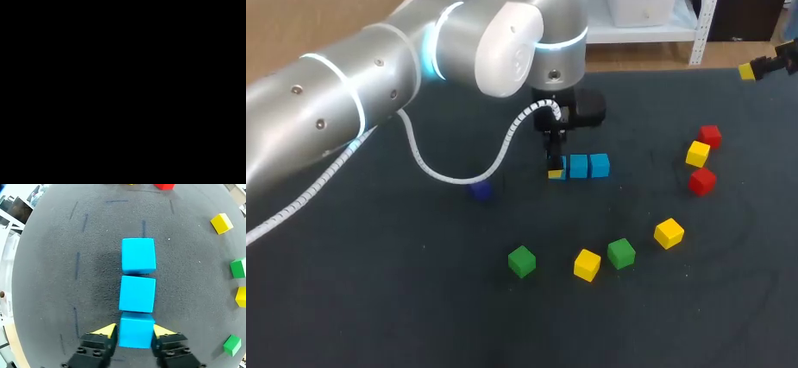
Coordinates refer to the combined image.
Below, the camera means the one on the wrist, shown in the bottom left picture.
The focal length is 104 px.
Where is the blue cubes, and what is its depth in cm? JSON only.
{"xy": [138, 255], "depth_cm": 8.7}
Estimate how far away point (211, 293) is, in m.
0.119
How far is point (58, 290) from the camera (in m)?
0.113
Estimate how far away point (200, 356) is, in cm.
11.5
